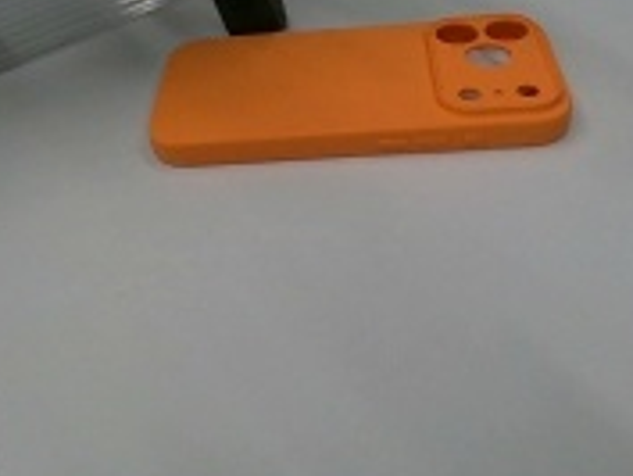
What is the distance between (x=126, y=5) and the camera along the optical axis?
386 mm

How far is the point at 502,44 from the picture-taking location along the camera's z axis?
30.2 centimetres

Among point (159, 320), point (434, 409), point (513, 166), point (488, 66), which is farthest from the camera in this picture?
point (488, 66)

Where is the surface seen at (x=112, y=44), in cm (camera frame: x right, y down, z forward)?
(-9.5, -9.0, 35.9)

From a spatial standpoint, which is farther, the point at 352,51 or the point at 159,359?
the point at 352,51

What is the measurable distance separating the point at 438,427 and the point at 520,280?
0.057m

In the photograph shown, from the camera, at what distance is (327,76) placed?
0.987 feet

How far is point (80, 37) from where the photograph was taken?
1.200 ft

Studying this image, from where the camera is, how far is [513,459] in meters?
0.190

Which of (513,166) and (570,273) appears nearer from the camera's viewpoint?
(570,273)

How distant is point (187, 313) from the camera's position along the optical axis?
0.233m

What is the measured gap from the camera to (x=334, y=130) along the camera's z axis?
0.276 meters

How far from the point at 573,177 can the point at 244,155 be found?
113 millimetres

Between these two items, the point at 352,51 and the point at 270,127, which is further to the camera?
the point at 352,51

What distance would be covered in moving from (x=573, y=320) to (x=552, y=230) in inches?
1.44

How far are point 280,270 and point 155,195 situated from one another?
0.062 m

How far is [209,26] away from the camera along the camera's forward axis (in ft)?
1.185

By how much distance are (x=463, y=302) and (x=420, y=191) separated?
0.169 feet

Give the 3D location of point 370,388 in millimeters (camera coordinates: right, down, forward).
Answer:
(14, 40, 208)

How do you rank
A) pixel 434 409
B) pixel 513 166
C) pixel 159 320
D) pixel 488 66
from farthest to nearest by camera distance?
pixel 488 66, pixel 513 166, pixel 159 320, pixel 434 409

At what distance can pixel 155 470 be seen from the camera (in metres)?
0.195

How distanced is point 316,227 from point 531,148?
0.271 ft

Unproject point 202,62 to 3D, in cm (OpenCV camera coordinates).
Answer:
(-4.7, -7.2, 31.8)
